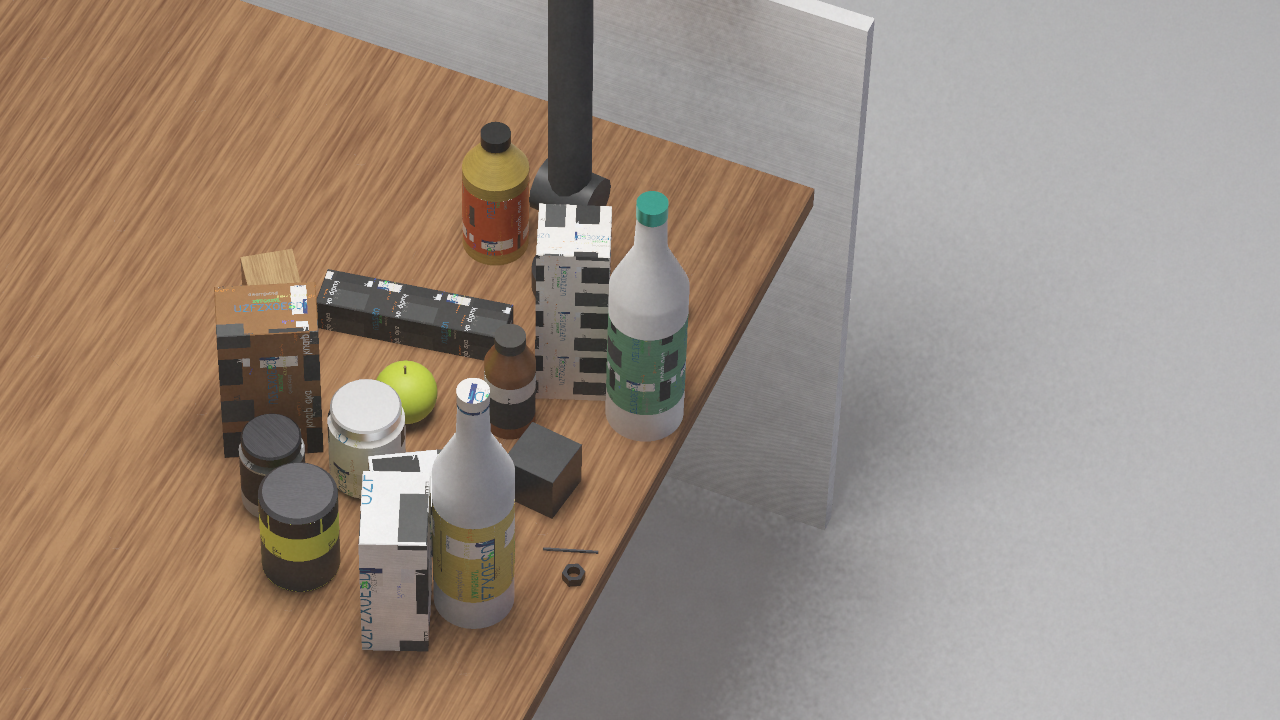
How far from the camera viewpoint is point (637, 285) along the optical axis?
14.610ft

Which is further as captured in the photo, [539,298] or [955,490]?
[955,490]

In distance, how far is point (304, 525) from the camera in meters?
4.397

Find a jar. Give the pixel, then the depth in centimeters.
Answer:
[362, 430], 447.5 centimeters

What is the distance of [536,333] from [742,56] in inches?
18.63

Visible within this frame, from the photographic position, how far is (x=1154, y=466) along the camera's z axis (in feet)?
17.932

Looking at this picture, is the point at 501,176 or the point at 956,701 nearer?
the point at 501,176

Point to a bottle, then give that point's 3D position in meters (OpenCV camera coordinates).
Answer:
(510, 382), at (-0.123, 0.021, 4.538)

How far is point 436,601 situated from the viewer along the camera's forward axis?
14.631 ft

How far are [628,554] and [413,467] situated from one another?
917 millimetres

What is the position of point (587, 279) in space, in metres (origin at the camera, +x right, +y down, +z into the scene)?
(-0.050, -0.076, 4.502)

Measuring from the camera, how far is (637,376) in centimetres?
453.3

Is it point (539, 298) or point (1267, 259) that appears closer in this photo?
point (539, 298)

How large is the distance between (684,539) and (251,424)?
3.272 feet

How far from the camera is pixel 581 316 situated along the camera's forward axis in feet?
14.903

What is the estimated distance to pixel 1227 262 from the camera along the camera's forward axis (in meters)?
5.672

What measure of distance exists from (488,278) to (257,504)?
0.378 m

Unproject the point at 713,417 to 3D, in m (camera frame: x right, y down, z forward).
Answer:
(0.082, 0.064, 5.328)

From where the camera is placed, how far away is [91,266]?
4735 mm
